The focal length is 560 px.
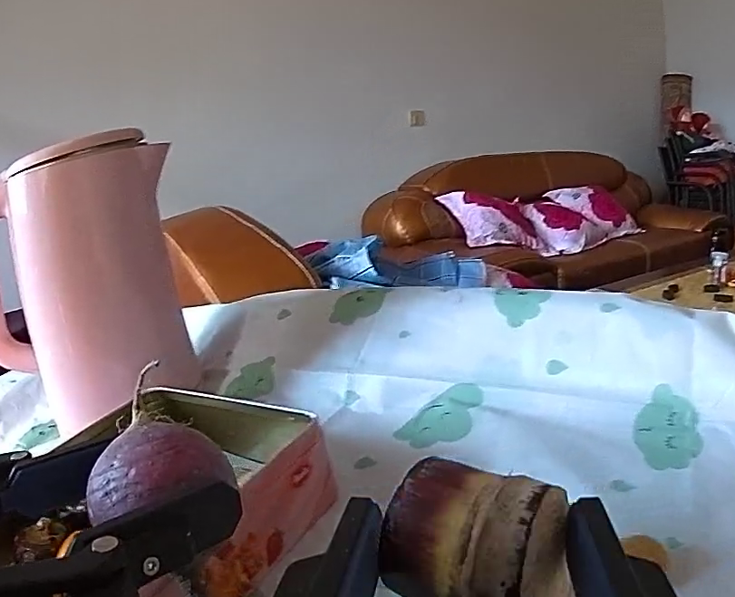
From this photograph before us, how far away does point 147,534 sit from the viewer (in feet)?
0.41

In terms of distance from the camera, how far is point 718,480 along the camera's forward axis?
0.24 metres

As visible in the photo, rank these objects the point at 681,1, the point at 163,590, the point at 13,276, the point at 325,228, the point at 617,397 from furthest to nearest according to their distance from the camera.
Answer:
the point at 681,1
the point at 325,228
the point at 13,276
the point at 617,397
the point at 163,590

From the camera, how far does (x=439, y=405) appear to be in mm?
367

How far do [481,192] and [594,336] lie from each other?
257.5 cm

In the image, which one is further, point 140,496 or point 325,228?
point 325,228

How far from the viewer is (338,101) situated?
107.81 inches

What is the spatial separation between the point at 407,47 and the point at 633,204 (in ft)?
5.70

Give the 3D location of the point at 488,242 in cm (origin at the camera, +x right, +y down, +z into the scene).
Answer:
(52.0, -25.0, 238.9)

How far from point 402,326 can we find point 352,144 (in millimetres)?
2520

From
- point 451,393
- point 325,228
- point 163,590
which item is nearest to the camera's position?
point 163,590

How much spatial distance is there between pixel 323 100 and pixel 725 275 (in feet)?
6.64

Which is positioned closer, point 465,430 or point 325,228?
point 465,430

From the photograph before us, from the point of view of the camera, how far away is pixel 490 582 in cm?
9.3

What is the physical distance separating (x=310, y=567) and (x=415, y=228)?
2527 millimetres

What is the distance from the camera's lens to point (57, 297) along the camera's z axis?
14.64 inches

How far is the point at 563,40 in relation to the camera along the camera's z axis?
334.8 centimetres

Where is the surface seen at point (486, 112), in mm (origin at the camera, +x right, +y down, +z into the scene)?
(667, -1123, 3147)

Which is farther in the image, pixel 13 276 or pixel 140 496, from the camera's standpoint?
pixel 13 276

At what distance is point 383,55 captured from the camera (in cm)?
280.3

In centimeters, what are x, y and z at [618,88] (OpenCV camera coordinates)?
(178.0, -162.9, 363.8)

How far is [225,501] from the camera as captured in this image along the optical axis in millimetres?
148

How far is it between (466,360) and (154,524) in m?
0.29
